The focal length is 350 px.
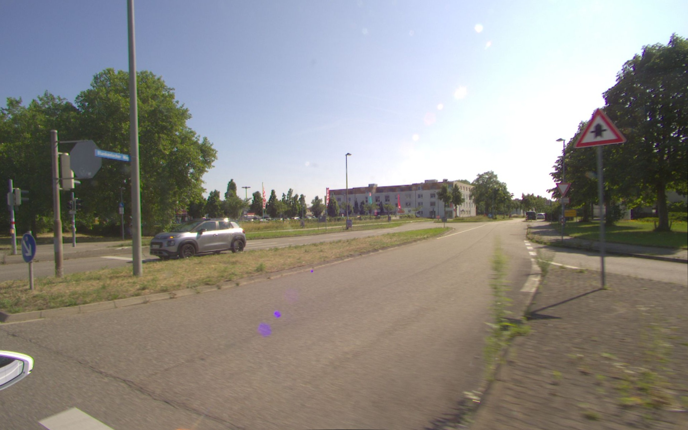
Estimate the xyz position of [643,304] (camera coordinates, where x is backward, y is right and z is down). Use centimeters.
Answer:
(-597, 508, 135)

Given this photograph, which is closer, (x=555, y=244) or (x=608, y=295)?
(x=608, y=295)

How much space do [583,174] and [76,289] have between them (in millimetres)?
37519

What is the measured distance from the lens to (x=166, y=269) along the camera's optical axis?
1007cm

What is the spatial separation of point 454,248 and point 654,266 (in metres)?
7.74

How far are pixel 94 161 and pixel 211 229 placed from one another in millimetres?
7137

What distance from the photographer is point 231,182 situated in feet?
248

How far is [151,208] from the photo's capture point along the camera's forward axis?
39.7 meters

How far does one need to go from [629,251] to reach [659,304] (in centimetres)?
1074

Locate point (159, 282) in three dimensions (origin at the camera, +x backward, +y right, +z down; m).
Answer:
(-7.93, -4.17, 1.33)

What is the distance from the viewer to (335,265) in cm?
1161

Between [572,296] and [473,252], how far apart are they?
31.1 ft

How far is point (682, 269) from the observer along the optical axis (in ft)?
34.0

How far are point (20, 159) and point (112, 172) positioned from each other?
14.5 metres

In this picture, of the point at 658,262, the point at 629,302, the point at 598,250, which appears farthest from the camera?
the point at 598,250

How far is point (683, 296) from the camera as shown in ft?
21.2

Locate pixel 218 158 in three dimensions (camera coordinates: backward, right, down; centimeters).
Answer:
(-3784, -1352, -648)

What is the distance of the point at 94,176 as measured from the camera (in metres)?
8.66

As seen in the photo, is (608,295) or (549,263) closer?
(608,295)

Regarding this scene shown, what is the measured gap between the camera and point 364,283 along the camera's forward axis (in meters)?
8.40

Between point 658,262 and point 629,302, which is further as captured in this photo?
point 658,262

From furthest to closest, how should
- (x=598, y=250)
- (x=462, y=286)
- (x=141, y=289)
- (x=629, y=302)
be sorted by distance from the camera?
(x=598, y=250)
(x=462, y=286)
(x=141, y=289)
(x=629, y=302)

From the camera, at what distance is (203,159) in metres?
38.4
